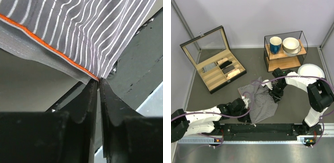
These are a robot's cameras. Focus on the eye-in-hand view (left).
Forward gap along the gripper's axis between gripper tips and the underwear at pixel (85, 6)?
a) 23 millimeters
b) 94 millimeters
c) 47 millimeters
a) 23 millimeters
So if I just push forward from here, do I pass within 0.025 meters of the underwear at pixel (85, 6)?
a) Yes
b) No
b) No
